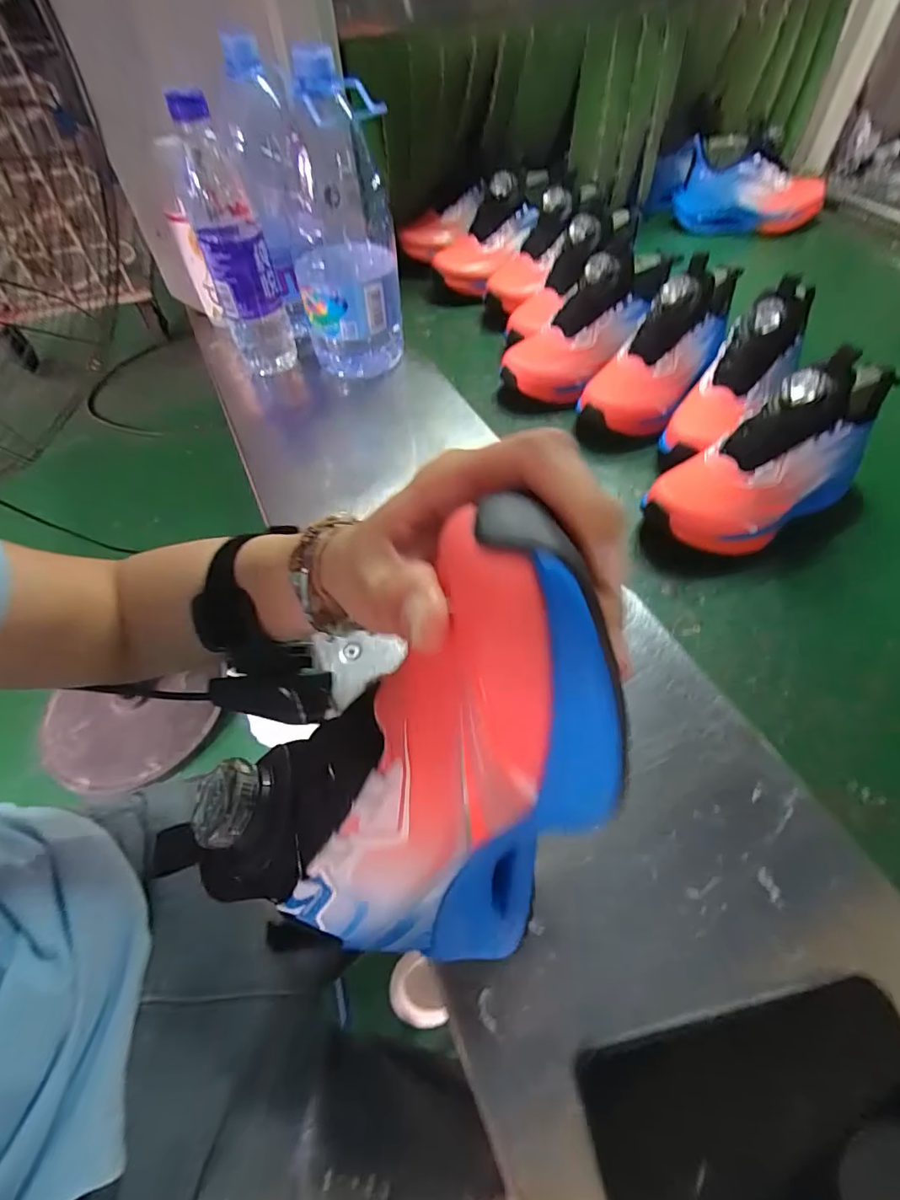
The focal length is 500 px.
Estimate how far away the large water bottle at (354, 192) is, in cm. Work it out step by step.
Edge pixels: (327, 47), (350, 380)
Actual span parallel to the image plane: about 33.4 cm
Apparent span = sqrt((350 - 327)^2 + (380 - 47)^2) = 334 px
Depth = focal length * actual span / apparent span = 500 * 33.4 / 334 = 50.0 cm
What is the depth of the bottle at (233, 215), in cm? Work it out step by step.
Edge pixels: (174, 89), (279, 374)
Actual span parallel to the image plane: about 30.5 cm
Apparent span = sqrt((279 - 174)^2 + (374 - 89)^2) = 304 px
Depth = focal length * actual span / apparent span = 500 * 30.5 / 304 = 50.2 cm
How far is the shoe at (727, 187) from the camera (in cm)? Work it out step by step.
Edge pixels: (654, 173), (824, 204)
Actual span parallel to the image plane: about 27.9 cm
Apparent span = sqrt((824 - 654)^2 + (204 - 173)^2) = 173 px
Depth = focal length * actual span / apparent span = 500 * 27.9 / 173 = 80.6 cm
